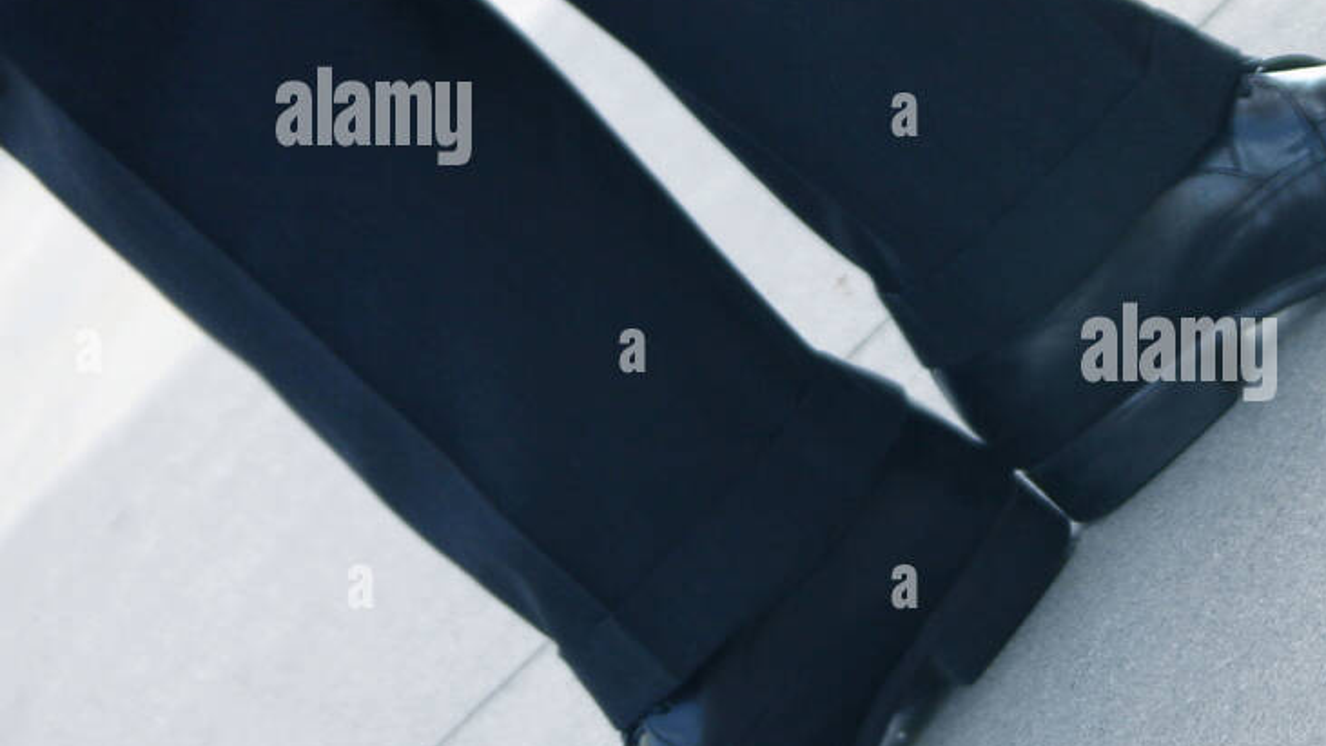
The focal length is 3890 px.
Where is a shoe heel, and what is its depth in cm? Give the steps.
Location: (1132, 445)
Opposite edges: (1051, 494), (1241, 383)
Span in pixels = √((1241 - 1051)² + (494 - 383)²) = 220 px
Actual span ≈ 7.7 cm
Distance from the camera = focal length × actual span / span in pixels = 3890 × 7.7 / 220 = 136.2 cm
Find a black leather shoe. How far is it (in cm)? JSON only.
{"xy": [1294, 215], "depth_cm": 134.9}
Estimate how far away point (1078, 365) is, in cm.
132.9
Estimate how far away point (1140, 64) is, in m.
1.321
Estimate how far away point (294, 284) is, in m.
1.236
